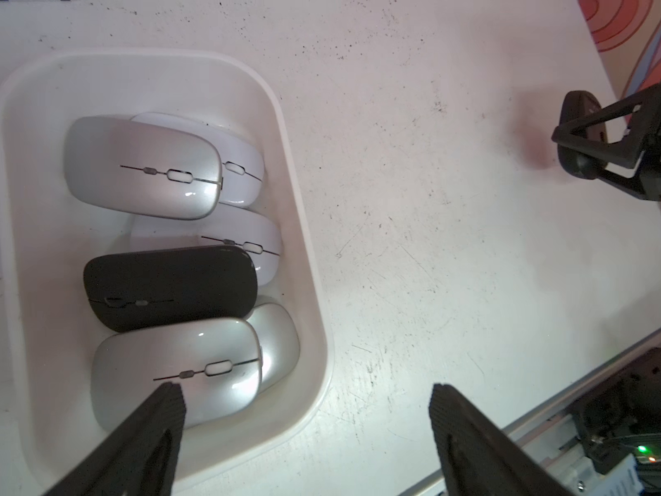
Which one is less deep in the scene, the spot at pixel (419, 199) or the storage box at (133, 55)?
The storage box at (133, 55).
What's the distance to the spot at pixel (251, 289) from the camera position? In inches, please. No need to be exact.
8 inches.
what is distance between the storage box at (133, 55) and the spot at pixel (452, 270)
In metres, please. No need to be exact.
0.32 metres.
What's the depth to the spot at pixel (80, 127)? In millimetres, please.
180 millimetres.
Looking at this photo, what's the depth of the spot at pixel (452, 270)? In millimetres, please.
309 millimetres.
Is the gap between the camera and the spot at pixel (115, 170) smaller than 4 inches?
No.
